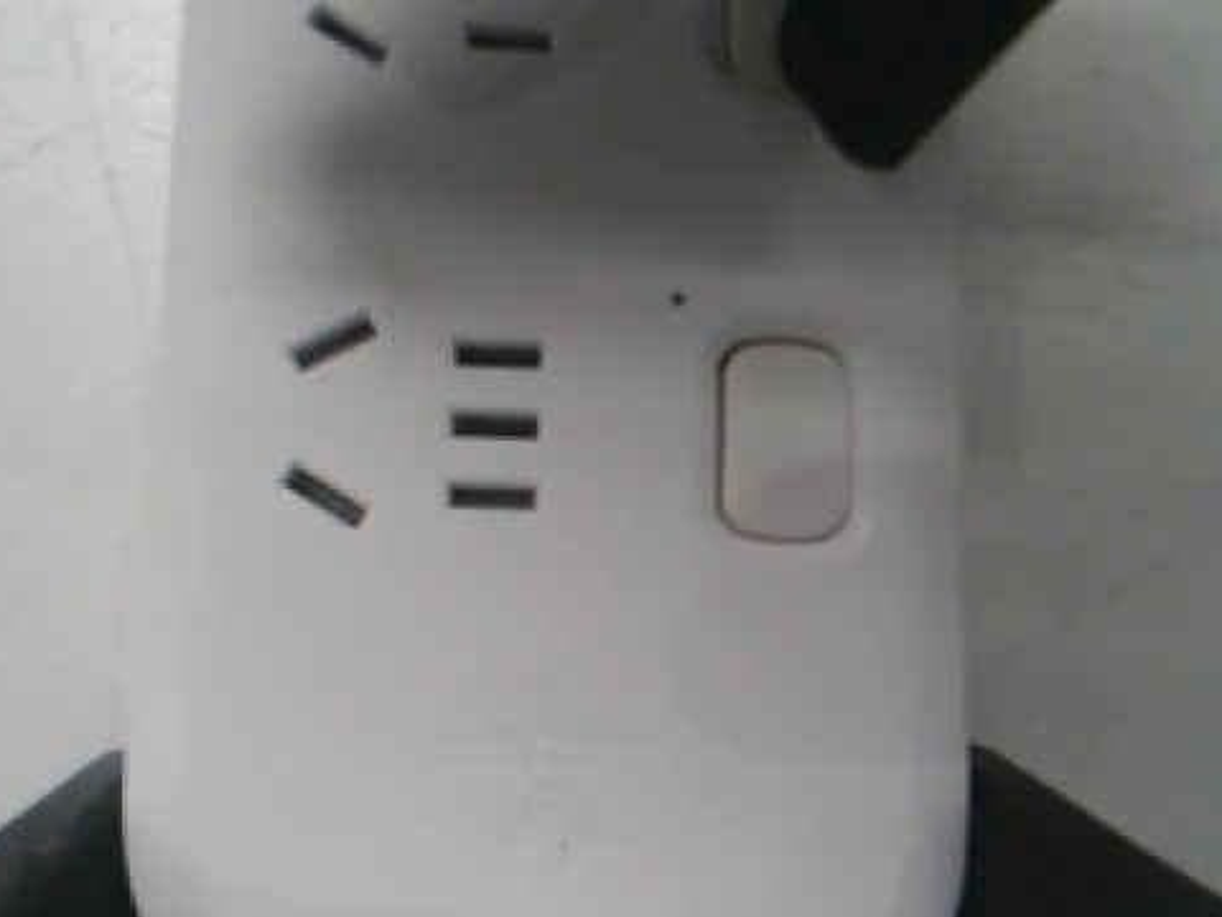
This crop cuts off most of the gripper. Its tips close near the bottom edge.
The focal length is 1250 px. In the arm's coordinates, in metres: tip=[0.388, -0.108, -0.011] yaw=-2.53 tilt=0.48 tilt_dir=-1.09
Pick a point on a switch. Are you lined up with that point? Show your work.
Switch: at (782, 388)
Spot straight below the gripper: (550, 888)
Offset right in the image ≈ 0.019 m
Offset up in the image ≈ 0.045 m
Image right, in the arm's axes = (cos(yaw), sin(yaw)) = (cos(-2.53), sin(-2.53)) = (-0.819, -0.574)
Image up, in the arm's axes = (-sin(yaw), cos(yaw)) = (0.574, -0.819)
Move = offset right × image right + offset up × image up = 0.019 × (-0.819, -0.574) + 0.045 × (0.574, -0.819) = (0.010, -0.048) m
Target = tip + move = (0.388, -0.108) + (0.010, -0.048) = (0.398, -0.156) m
Distance to move = √(0.010² + (-0.048)²) = 0.049 m
Lined up (within 0.02 m)? 0.049 ≥ 0.02, so no
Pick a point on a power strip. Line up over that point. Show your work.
Power strip: at (546, 650)
Spot straight below the gripper: (550, 888)
Offset right in the image ≈ -0.002 m
Offset up in the image ≈ 0.022 m
Image right, in the arm's axes = (cos(yaw), sin(yaw)) = (cos(-2.53), sin(-2.53)) = (-0.819, -0.574)
Image up, in the arm's axes = (-sin(yaw), cos(yaw)) = (0.574, -0.819)
Move = offset right × image right + offset up × image up = -0.002 × (-0.819, -0.574) + 0.022 × (0.574, -0.819) = (0.014, -0.017) m
Target = tip + move = (0.388, -0.108) + (0.014, -0.017) = (0.402, -0.125) m
Distance to move = √(0.014² + (-0.017)²) = 0.022 m
Lined up before moving (within 0.02 m)? 0.022 ≥ 0.02, so no
